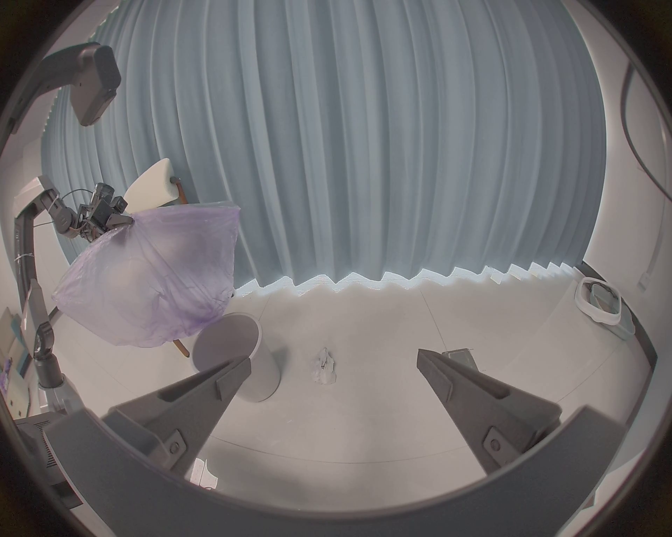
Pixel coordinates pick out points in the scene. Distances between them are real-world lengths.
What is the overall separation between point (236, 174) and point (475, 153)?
104.3cm

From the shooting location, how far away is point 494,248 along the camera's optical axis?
0.803 m

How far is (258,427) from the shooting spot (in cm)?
42.2

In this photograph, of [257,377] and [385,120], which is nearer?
[257,377]

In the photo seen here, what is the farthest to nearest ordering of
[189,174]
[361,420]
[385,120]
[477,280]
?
[477,280] → [189,174] → [385,120] → [361,420]

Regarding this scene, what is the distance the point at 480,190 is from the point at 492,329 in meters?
0.626

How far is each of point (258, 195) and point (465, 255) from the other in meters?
1.107

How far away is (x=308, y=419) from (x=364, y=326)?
1.355 ft

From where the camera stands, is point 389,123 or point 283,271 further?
point 283,271

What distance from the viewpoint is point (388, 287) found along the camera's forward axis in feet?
3.080

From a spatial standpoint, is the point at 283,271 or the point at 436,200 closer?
the point at 436,200

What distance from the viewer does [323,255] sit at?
3.097 feet

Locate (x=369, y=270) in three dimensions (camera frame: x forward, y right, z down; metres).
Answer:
(0.940, 0.176, 0.005)

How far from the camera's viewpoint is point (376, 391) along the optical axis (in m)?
0.505

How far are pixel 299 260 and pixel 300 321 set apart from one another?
0.309 m

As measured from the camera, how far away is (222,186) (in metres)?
0.751

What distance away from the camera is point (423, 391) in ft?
1.565

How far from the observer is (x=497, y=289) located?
798 millimetres

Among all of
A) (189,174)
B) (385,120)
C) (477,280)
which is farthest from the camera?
(477,280)

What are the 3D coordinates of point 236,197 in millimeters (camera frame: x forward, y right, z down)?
(718, -444, -323)

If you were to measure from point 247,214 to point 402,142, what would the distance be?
29.25 inches

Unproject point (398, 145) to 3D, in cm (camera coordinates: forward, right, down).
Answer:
(61.7, 24.8, -49.6)

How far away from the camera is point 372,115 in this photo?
1.729 ft
